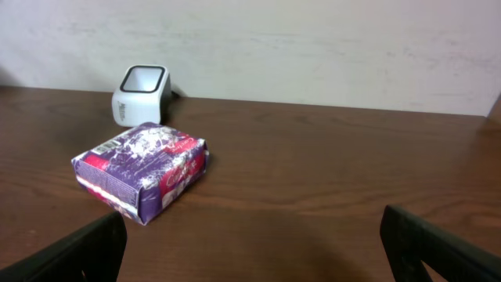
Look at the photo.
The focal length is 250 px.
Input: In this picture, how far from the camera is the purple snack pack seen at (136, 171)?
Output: around 28.2 centimetres
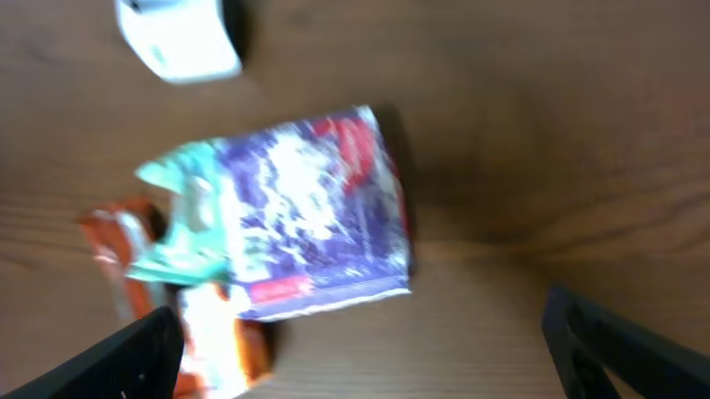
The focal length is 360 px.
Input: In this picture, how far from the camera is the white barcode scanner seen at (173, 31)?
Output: around 29.6 centimetres
